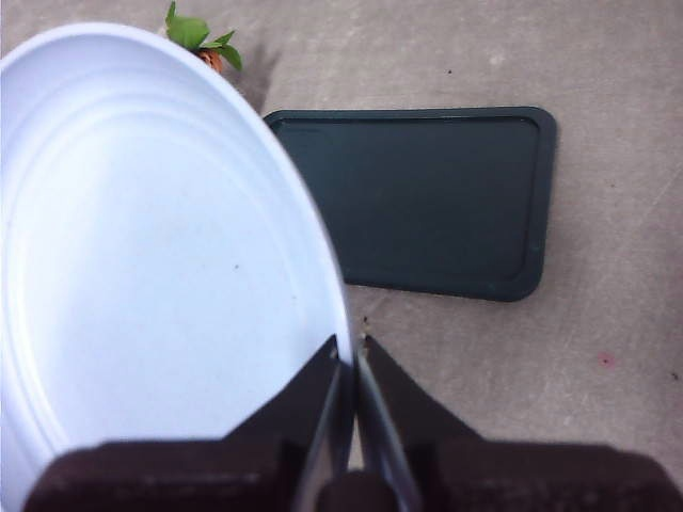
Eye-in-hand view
**How far is the point at (461, 255) from where the picture was taken?
[A] 7 inches
[B] 14 inches**
B

**Range to the point at (24, 420)?
[A] 7 inches
[B] 5 inches**
A

**Is the distance from the camera to the point at (225, 139) greater than the distance to the point at (409, 469)?
[A] No
[B] Yes**
B

**What's the camera depth reading for the point at (276, 122)?
[A] 18 inches
[B] 4 inches
[C] 8 inches**
A

**Measure the straight-line distance from the point at (409, 469) to the point at (276, 122).
[A] 17 inches
[B] 32 inches**
A

**What's the depth of the point at (508, 201) in this frame?
[A] 8 inches
[B] 14 inches**
B

